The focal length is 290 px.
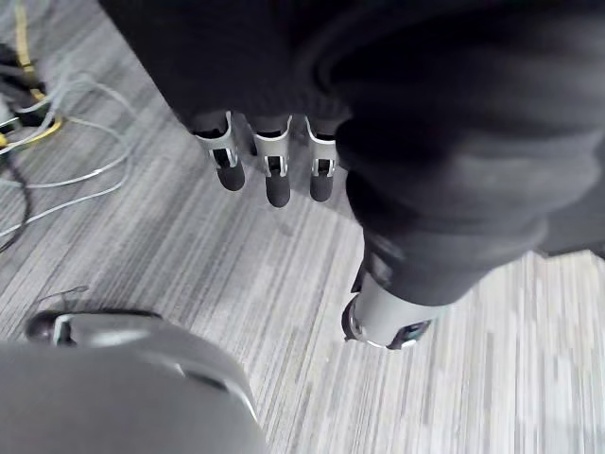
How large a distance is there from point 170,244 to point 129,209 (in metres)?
0.099

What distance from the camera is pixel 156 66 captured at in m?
0.074

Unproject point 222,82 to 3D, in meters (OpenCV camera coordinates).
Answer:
(-0.025, -0.043, 0.078)

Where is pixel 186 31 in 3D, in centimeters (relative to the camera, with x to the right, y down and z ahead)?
(-2.9, -4.7, 6.4)

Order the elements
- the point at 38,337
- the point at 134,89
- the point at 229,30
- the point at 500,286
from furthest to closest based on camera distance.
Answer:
1. the point at 500,286
2. the point at 134,89
3. the point at 38,337
4. the point at 229,30

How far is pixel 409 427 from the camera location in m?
0.625

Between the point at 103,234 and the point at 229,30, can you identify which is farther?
the point at 103,234

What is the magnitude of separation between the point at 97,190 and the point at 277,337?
438 millimetres

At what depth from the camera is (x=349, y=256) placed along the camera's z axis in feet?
2.251

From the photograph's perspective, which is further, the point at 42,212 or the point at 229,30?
the point at 42,212

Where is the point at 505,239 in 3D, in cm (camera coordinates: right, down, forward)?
(4.0, 0.0, 6.0)

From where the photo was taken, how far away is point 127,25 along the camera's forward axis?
63 mm

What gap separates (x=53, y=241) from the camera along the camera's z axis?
47.9 centimetres

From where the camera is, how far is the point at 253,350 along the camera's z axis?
0.549 meters

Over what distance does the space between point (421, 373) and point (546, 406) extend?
454 mm

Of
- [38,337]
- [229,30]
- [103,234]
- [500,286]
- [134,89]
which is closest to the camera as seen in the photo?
[229,30]

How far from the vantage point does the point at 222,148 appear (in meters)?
0.155

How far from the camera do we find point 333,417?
0.569 metres

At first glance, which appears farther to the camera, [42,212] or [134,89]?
[134,89]

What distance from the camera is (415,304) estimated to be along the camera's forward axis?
7.8 centimetres

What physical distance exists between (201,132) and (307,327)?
1.723ft

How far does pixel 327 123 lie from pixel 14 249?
593 millimetres

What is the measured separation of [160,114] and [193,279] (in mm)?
362
